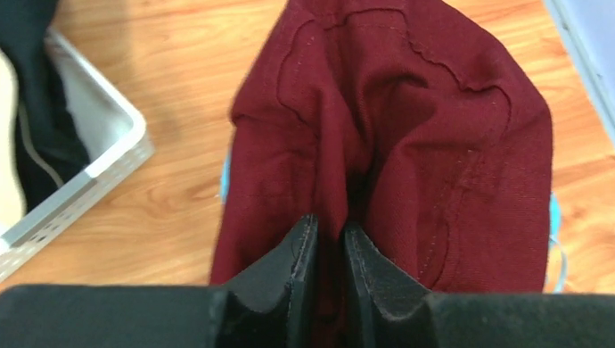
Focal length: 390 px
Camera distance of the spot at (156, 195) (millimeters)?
420 mm
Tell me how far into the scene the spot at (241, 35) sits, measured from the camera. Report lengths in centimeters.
48.2 cm
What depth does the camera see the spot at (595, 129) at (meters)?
0.504 m
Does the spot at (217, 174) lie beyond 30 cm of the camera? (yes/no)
yes
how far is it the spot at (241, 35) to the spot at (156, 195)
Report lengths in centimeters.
21.9 cm
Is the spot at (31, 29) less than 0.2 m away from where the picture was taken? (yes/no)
no
